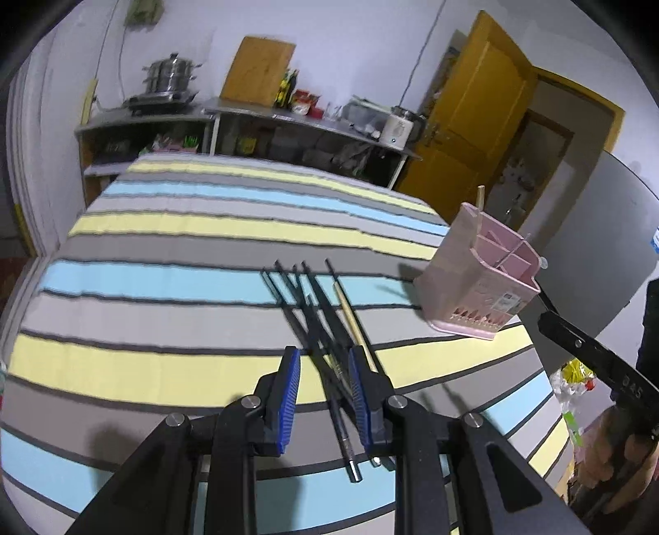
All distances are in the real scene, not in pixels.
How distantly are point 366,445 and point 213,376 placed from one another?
155mm

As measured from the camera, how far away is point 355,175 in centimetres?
156.1

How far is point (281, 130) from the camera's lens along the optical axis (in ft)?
4.120

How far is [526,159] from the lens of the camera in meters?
2.419

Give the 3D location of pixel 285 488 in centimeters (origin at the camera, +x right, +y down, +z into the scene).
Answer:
(-2.9, 14.2, 13.5)

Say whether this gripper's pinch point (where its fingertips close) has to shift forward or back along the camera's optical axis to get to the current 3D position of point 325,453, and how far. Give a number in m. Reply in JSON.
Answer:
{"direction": "forward", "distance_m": 0.033}

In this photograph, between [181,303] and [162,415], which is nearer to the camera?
[162,415]

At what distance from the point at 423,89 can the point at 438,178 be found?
0.694 metres

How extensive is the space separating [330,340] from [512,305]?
25.3cm

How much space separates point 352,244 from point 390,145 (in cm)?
108.0

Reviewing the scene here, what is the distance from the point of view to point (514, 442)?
202mm

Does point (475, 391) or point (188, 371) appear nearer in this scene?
point (188, 371)

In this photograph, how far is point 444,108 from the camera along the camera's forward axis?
1104 mm

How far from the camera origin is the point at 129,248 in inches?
8.96

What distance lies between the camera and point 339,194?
0.490m

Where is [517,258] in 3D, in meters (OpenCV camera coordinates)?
(0.264, -0.040, 0.276)

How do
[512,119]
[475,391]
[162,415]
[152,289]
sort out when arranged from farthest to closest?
1. [512,119]
2. [475,391]
3. [152,289]
4. [162,415]

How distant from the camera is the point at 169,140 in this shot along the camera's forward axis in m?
0.857

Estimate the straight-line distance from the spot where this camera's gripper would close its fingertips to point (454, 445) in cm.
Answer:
8.3

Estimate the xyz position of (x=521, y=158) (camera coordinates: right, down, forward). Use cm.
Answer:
(277.2, -184.0, 242.9)

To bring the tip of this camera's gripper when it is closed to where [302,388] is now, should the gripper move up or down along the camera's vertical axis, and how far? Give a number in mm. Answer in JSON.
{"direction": "down", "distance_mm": 49}

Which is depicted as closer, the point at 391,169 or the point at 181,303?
the point at 181,303

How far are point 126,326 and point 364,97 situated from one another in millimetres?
1741

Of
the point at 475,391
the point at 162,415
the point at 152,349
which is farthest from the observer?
the point at 475,391

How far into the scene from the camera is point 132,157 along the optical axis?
0.843 meters

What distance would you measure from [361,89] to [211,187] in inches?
57.56

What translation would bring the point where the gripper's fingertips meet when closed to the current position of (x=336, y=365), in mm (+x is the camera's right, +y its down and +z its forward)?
(10, 36, 92)
